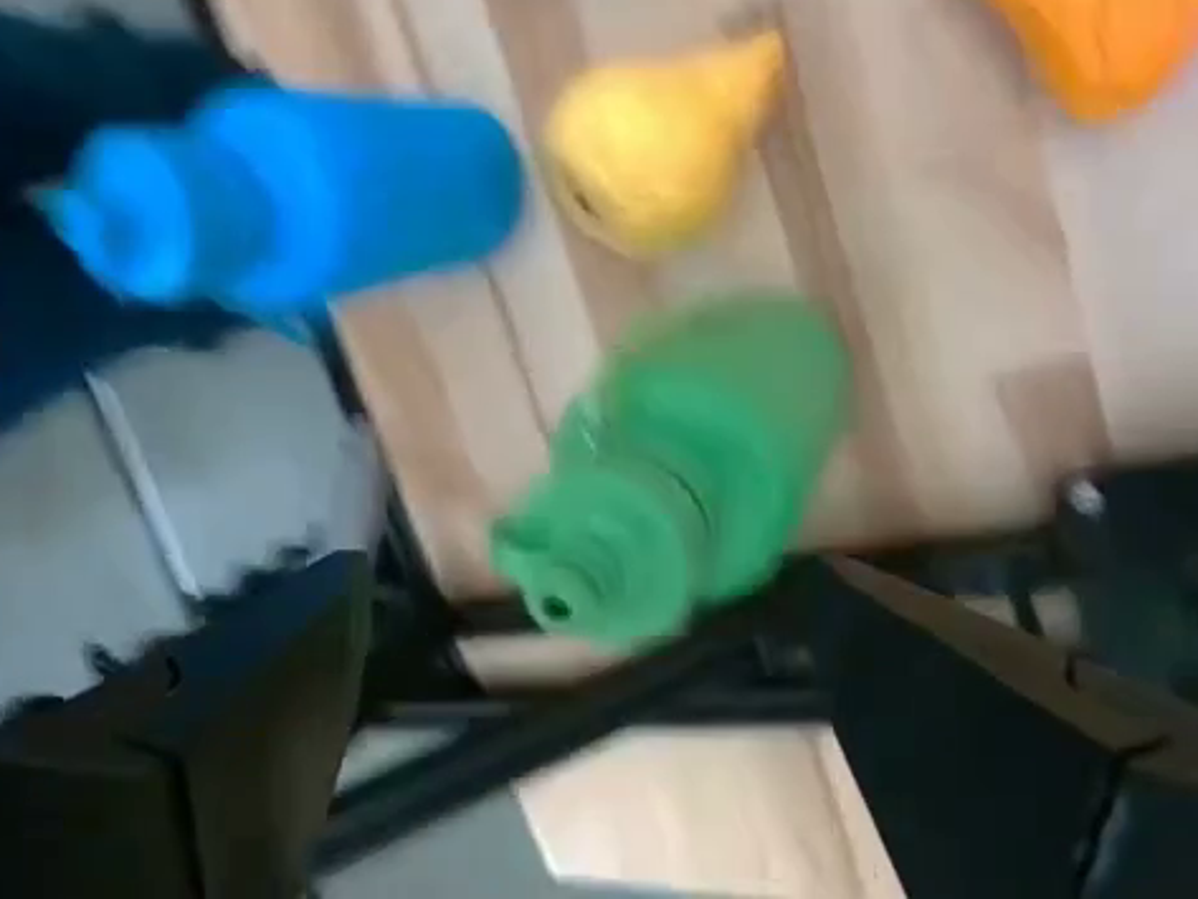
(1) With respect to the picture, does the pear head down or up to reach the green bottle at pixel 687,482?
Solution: down
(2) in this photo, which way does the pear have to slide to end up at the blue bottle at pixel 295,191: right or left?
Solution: left
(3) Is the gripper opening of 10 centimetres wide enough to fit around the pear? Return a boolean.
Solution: true
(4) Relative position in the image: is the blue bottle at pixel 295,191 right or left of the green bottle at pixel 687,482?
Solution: left
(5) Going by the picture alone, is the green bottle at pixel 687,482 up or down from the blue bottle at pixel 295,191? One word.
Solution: down
